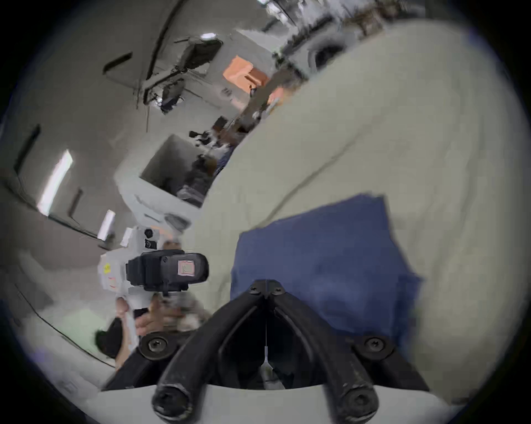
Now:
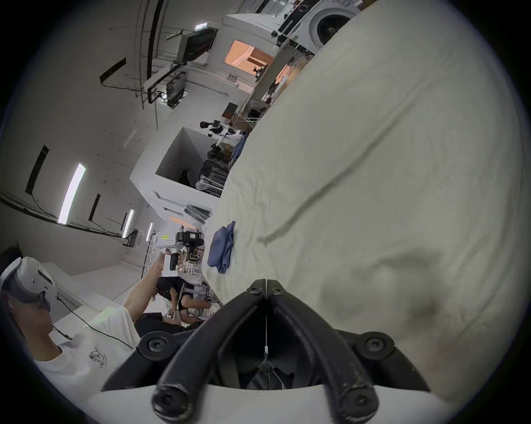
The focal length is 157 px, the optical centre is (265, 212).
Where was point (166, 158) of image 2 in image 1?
[151, 163]
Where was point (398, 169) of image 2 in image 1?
[366, 162]
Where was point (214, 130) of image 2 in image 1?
[202, 141]
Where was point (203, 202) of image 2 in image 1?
[183, 212]
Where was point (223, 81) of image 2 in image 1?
[218, 94]
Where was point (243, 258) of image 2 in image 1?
[223, 255]
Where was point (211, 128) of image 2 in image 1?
[199, 139]
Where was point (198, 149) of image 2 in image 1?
[183, 159]
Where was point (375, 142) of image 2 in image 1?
[349, 145]
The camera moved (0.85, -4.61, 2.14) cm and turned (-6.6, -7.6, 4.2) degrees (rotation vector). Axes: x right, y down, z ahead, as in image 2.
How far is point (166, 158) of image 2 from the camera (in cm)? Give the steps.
In image 1: (151, 163)
Lens distortion: too large to triangulate
Depth by eye ≈ 408.8 cm
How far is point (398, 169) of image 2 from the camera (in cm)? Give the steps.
In image 1: (366, 162)
Lens distortion: too large to triangulate
Depth by eye ≈ 11.5 cm
